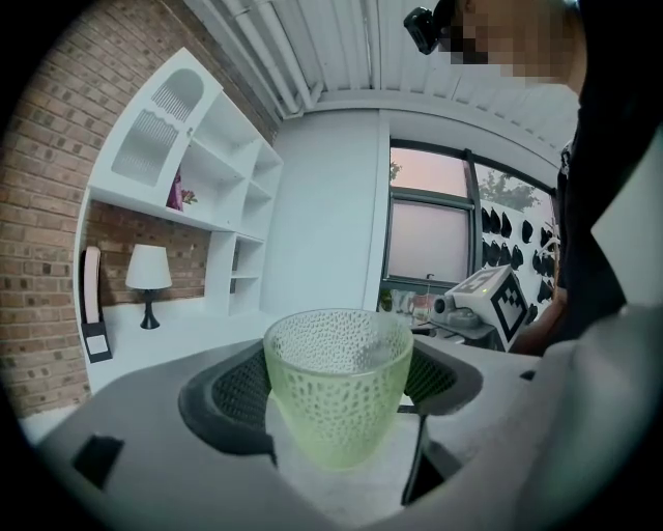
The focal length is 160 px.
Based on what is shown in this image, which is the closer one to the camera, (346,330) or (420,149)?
(346,330)

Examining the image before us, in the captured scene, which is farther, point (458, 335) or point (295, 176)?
point (295, 176)

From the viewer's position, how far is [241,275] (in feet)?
2.901

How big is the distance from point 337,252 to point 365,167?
2.387 ft

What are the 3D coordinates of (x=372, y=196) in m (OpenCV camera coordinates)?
(0.295, -0.506, 1.108)

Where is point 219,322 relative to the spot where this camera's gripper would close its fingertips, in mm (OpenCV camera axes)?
(-624, 263, 597)

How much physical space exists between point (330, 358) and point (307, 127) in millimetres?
1814

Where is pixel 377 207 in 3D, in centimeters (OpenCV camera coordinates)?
(32.4, -40.8, 108.5)

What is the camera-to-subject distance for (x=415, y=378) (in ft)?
0.213

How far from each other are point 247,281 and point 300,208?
68.1 centimetres

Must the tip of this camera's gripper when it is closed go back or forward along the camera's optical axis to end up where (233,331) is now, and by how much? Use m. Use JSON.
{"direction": "forward", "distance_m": 0.552}

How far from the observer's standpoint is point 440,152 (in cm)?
128.3

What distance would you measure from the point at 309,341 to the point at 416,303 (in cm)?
143.5

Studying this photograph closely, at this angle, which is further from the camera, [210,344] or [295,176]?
[295,176]

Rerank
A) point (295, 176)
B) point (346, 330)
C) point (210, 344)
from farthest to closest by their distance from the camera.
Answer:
point (295, 176)
point (210, 344)
point (346, 330)

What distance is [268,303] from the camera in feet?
3.813

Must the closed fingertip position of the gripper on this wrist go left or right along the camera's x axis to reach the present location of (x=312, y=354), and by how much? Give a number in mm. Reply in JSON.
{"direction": "left", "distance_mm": 22}

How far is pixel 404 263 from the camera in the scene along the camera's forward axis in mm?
1323

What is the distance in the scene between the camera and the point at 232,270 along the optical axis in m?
1.074

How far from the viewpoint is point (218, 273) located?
790 millimetres

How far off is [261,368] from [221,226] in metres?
0.844

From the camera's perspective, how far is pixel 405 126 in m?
1.174

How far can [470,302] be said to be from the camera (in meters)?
0.143

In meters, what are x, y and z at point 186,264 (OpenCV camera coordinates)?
(-0.890, 0.009, 0.748)

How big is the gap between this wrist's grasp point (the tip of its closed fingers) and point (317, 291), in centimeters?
102.7

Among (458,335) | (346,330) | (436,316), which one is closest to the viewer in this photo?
(346,330)

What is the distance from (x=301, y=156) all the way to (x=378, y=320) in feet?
4.979
